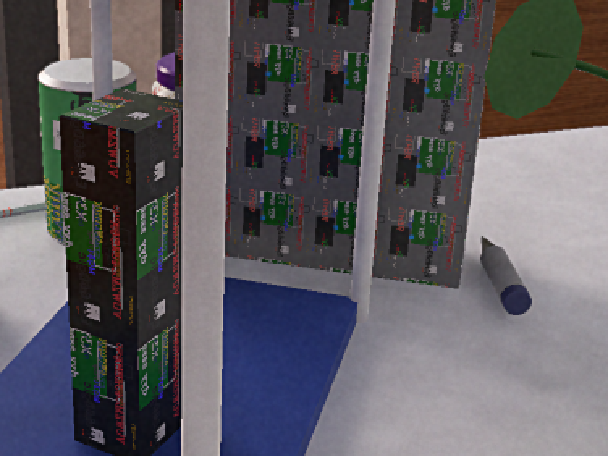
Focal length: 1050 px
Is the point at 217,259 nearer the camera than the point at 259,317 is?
yep
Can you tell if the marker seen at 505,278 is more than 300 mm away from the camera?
yep
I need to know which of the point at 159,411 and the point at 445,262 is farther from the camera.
the point at 445,262
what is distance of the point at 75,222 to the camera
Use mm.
456 mm
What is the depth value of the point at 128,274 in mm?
453 mm
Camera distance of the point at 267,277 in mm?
707 mm
